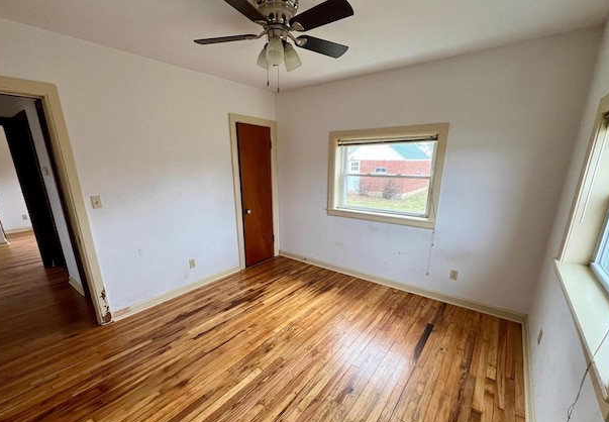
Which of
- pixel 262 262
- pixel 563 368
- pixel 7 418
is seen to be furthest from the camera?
pixel 262 262

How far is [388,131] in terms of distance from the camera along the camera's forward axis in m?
2.64

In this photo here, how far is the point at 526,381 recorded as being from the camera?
1.59 meters

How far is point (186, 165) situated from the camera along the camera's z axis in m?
2.72

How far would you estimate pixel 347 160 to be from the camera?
3150 millimetres

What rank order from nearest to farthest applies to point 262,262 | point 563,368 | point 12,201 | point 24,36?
point 563,368 → point 24,36 → point 262,262 → point 12,201

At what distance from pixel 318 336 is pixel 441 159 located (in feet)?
6.79

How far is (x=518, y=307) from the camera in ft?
7.25

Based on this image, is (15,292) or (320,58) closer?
(320,58)

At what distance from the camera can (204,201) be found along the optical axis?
116 inches

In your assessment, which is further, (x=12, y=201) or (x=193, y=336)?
(x=12, y=201)

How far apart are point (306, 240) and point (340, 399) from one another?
2.26 meters

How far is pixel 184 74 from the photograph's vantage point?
257 cm

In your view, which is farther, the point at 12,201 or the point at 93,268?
the point at 12,201

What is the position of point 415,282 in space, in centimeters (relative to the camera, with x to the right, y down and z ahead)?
(130, 83, 275)

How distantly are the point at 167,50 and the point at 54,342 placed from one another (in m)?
2.69

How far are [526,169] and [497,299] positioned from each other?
4.15 feet

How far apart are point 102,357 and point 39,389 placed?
333 millimetres

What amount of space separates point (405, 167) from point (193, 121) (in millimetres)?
2423

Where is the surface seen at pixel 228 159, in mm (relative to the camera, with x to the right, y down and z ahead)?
(-959, -659, 3099)

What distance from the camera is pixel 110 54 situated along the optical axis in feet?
6.90

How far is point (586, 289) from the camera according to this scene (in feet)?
4.00

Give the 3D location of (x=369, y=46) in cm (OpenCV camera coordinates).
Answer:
(54, -136, 200)
